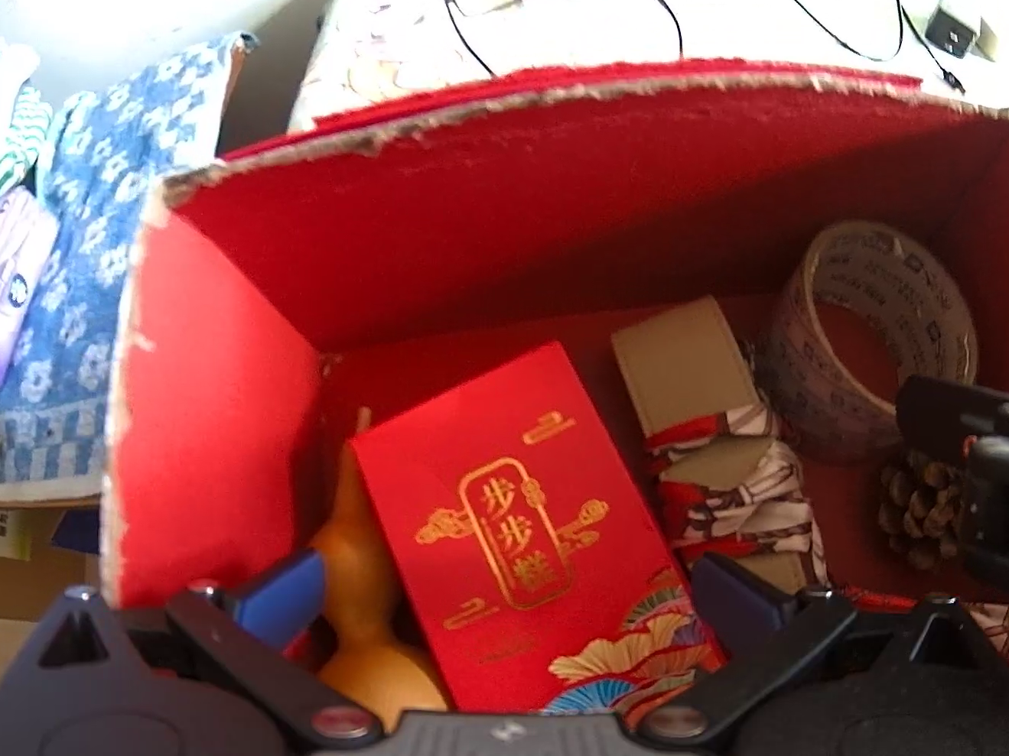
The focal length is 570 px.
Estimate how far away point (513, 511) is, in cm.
18.0
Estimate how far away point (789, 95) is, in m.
0.127
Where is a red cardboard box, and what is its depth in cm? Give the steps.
Position in the image: (543, 583)
Endpoints: (416, 610), (646, 507)
Span in the image = √((646 - 416)² + (610 - 507)²) = 252 px
Physical span ≈ 7.9 cm
Depth = focal length × physical span / span in the image = 570 × 7.9 / 252 = 17.9 cm
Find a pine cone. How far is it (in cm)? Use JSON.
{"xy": [922, 490], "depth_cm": 17.6}
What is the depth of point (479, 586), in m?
0.173
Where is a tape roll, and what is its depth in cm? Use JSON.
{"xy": [870, 269], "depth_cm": 20.4}
